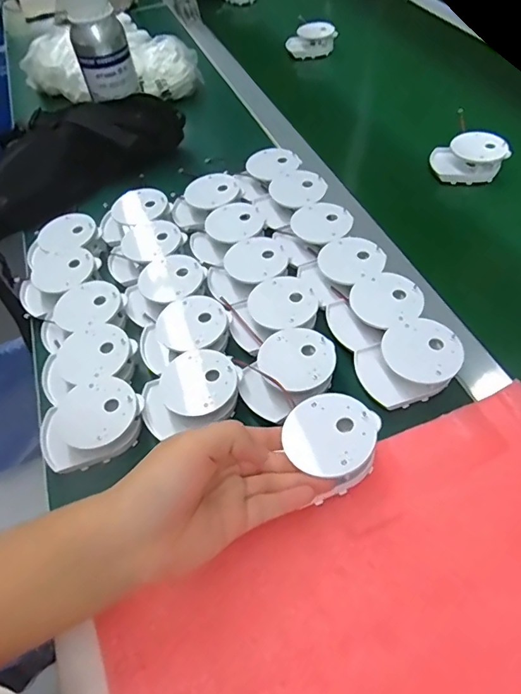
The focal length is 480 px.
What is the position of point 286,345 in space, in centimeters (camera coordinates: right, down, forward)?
(2.2, -0.1, 40.3)

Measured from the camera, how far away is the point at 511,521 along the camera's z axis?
1.048 ft

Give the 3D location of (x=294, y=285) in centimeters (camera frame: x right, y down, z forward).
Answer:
(3.2, -5.7, 44.5)

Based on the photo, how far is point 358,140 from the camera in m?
1.351

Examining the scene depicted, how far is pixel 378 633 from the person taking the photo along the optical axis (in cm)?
28.9

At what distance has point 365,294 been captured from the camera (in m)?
0.430

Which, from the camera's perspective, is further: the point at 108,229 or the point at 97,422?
the point at 108,229

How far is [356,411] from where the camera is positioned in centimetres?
33.1

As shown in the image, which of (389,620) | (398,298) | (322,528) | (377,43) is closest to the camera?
(389,620)

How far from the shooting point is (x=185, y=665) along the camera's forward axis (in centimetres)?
28.8

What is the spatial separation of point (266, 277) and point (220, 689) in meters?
0.322

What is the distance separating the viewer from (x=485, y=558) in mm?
308

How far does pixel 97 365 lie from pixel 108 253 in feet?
0.576

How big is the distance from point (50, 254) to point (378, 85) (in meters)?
1.077

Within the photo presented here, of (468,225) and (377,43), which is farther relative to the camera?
(377,43)

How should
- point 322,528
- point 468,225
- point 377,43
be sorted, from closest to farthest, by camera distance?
point 322,528
point 468,225
point 377,43

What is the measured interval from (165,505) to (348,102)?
4.349 feet

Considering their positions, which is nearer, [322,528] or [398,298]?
[322,528]

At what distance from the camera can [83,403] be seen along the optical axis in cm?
38.6

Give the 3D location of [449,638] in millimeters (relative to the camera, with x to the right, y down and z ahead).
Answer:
(112, 173, 284)

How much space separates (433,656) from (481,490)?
0.111 meters

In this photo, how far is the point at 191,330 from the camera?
0.426 m

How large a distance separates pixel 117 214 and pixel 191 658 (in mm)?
448
